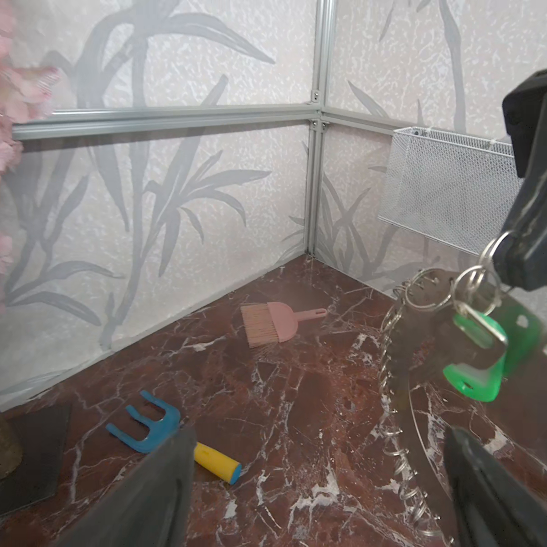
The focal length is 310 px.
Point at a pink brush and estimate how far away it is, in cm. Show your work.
Location: (275, 325)
Opposite edges: (244, 327), (327, 311)
Size in pixels = √((327 − 244)² + (327 − 311)²) = 85 px
Physical size ≈ 19.7 cm
Distance from the camera = focal length × physical size / size in pixels = 310 × 19.7 / 85 = 71.8 cm
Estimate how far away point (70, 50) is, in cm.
43.1
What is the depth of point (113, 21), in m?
0.456
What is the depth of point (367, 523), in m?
0.403
